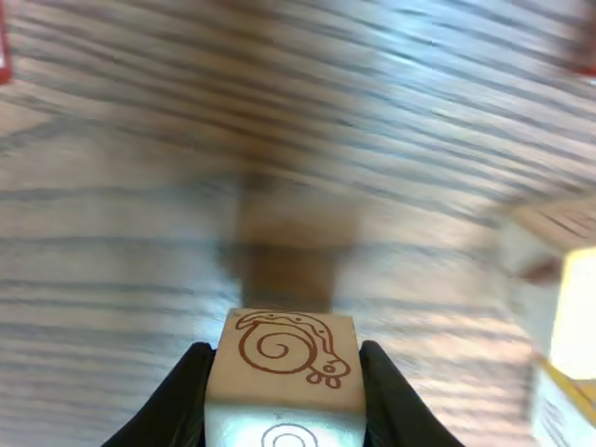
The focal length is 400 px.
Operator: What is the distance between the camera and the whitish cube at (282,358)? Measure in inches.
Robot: 3.3 inches
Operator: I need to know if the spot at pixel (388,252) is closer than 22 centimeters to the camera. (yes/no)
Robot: yes
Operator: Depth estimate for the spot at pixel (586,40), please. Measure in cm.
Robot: 9.3 centimeters
